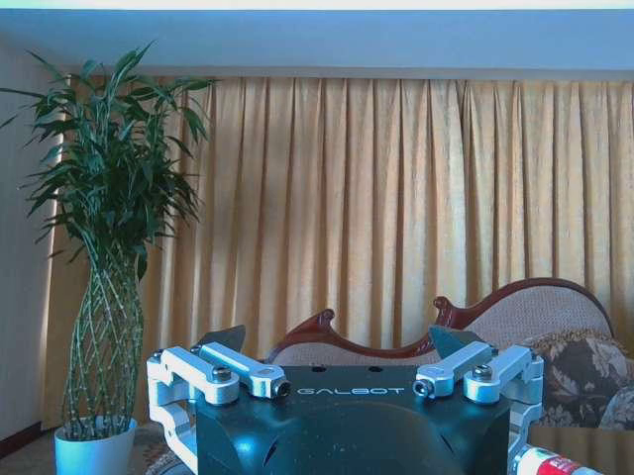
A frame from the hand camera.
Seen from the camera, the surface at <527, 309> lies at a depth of 182 centimeters.
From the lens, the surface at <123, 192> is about 176 centimeters away.
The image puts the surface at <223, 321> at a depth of 246 centimeters.
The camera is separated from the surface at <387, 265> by 244 centimeters.
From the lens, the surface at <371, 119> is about 252 centimeters away.
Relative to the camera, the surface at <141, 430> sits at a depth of 233 centimeters.
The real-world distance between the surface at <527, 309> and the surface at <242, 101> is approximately 207 centimeters.
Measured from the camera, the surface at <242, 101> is 256 centimeters away.
